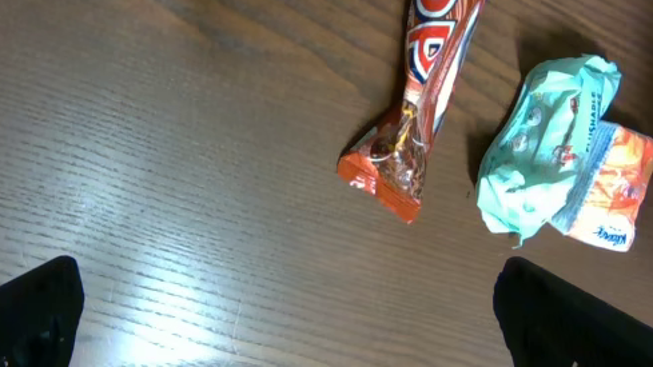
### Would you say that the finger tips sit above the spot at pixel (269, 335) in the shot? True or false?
True.

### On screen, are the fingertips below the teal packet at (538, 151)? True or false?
True.

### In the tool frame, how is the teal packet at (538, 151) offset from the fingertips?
0.141 m to the right; 0.046 m down; 0.140 m forward.

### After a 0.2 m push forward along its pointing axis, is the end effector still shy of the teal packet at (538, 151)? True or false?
False.

